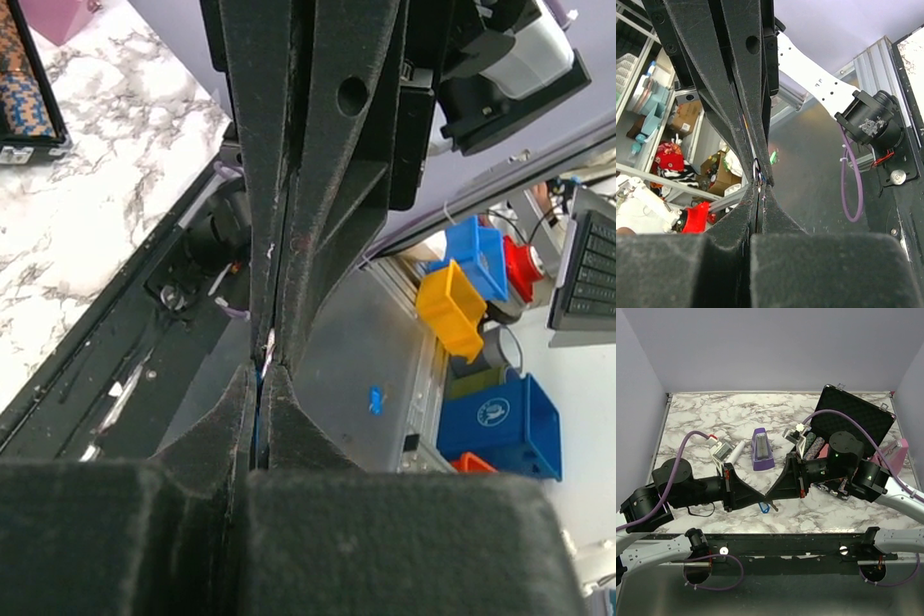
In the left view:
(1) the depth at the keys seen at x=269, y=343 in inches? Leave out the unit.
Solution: 5.7
